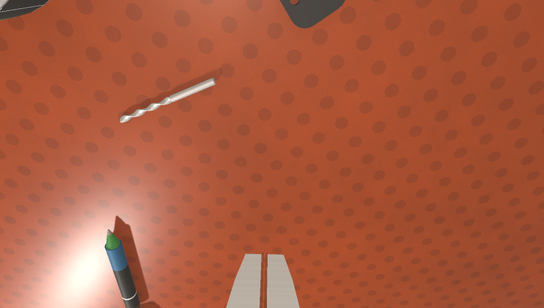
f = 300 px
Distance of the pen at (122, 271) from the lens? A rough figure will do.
roughly 8 inches

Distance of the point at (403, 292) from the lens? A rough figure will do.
roughly 10 inches

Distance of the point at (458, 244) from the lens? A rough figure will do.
roughly 8 inches

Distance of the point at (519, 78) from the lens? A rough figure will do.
roughly 6 inches

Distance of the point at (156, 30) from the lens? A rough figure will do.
roughly 5 inches

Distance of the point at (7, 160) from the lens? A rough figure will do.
roughly 7 inches

